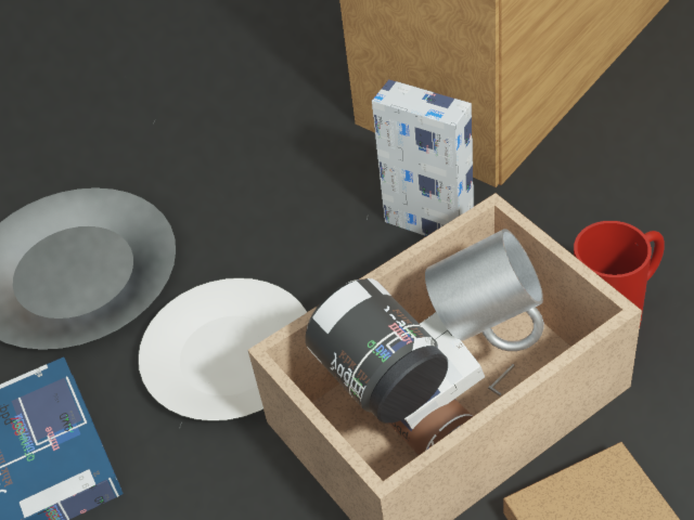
The camera is separated from the jar near [375, 350] by 0.984 m.
The distance separating the surface at [222, 414] and the jar near [375, 350] is roughly 0.227 m.
In camera coordinates, the mug near [487, 290] has a depth of 1.031 m.
From the plate near [69, 268] to the mug near [487, 290] it is 0.518 m.
The estimated depth of the plate near [69, 268] from the camera is 1.309 m.
Relative to the camera, the surface at [551, 217] sits at a depth of 1.293 m.
